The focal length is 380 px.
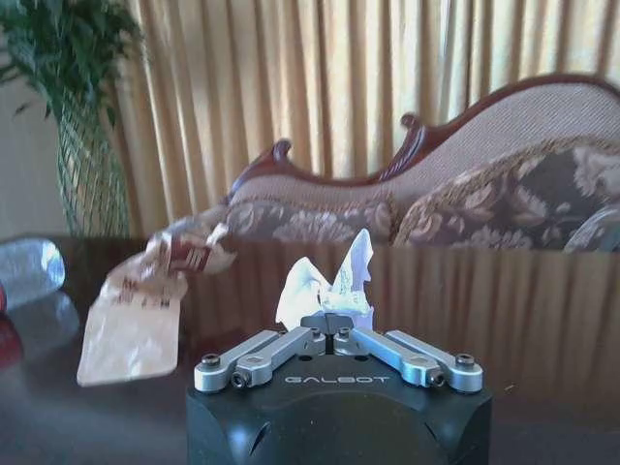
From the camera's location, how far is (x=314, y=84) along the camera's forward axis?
2130 millimetres

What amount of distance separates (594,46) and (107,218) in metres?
2.56

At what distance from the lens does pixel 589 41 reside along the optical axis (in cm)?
175.8

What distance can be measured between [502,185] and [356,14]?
1.28 meters

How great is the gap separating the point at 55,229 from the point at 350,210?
2127 millimetres

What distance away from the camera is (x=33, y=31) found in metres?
1.61

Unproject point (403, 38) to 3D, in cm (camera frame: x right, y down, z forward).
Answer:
(49.8, -100.8, 192.6)

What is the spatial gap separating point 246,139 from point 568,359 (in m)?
2.29

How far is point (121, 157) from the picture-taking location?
8.478ft

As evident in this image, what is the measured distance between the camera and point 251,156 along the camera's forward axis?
94.20 inches

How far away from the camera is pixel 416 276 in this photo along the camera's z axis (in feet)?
1.30

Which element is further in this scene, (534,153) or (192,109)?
(192,109)

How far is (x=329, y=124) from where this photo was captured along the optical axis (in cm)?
217.9

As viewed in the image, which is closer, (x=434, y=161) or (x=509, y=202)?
(x=509, y=202)

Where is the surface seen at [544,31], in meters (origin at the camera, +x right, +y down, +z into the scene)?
(1.139, -0.972, 1.793)

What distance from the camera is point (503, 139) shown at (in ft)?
4.62

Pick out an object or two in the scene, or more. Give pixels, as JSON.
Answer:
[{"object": "white wrapper", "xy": [343, 298]}]

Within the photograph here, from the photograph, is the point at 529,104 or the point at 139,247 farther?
the point at 529,104
